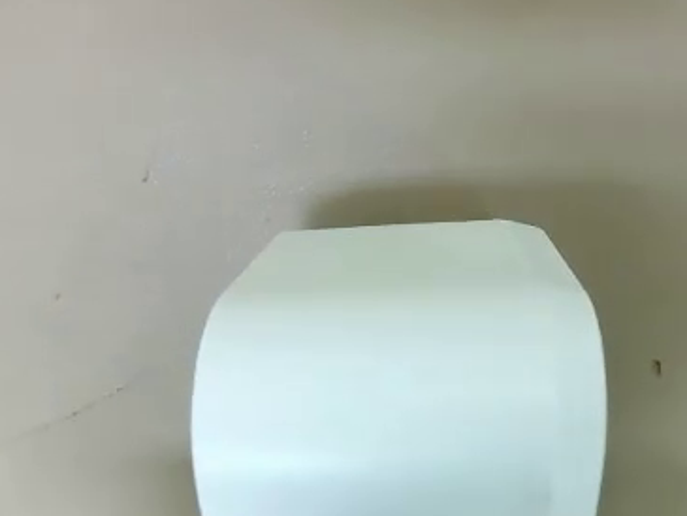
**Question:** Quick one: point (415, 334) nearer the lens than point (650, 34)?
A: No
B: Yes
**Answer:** B: Yes

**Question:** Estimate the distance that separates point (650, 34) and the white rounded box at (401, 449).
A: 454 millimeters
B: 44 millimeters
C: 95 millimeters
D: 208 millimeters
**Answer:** C: 95 millimeters

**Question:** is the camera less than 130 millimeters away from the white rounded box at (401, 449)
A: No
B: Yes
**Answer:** B: Yes

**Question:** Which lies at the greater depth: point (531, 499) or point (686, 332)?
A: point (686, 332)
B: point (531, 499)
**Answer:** A: point (686, 332)

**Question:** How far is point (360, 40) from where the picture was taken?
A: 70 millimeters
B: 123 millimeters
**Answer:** B: 123 millimeters

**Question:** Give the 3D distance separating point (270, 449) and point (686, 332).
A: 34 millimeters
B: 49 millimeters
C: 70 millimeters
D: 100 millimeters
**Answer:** D: 100 millimeters

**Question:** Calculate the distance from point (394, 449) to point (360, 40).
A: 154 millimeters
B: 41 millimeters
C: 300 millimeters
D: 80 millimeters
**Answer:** D: 80 millimeters

